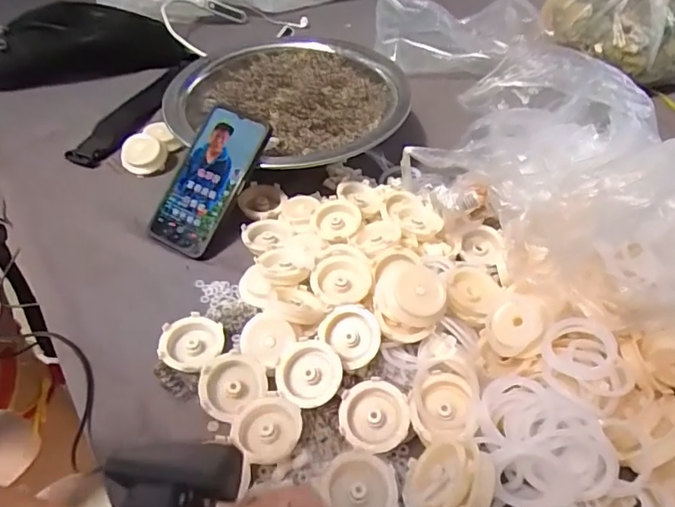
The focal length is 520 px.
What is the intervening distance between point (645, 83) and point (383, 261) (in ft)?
2.205

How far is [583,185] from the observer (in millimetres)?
478

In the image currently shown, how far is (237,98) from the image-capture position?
707 mm

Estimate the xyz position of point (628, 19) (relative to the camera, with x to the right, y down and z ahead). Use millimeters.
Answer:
(467, -376, 835)

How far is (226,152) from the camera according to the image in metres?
0.550

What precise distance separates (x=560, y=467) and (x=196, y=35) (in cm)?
95.7

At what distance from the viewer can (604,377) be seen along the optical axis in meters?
0.387

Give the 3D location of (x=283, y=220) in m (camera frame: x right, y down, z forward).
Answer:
(-0.060, -0.036, 0.571)

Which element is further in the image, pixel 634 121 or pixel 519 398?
pixel 634 121

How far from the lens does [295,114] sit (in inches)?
26.07

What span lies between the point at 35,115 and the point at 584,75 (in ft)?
2.417

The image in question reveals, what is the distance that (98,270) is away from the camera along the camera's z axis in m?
0.528

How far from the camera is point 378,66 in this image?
0.709 meters

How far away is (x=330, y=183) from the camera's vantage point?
63.6 cm

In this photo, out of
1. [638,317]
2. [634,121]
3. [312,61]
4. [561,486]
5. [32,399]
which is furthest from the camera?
[32,399]

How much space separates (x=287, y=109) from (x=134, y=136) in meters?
0.190

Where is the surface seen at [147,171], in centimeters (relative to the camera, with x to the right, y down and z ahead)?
(-23.1, -9.9, 63.2)

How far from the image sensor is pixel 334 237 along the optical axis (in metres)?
0.537

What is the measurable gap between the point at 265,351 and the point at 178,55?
0.594 meters

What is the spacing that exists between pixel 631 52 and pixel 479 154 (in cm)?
50.1

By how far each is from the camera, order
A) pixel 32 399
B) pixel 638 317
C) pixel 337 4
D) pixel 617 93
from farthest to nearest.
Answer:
pixel 337 4 → pixel 32 399 → pixel 617 93 → pixel 638 317

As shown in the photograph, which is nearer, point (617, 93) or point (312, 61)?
point (617, 93)

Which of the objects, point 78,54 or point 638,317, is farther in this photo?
point 78,54
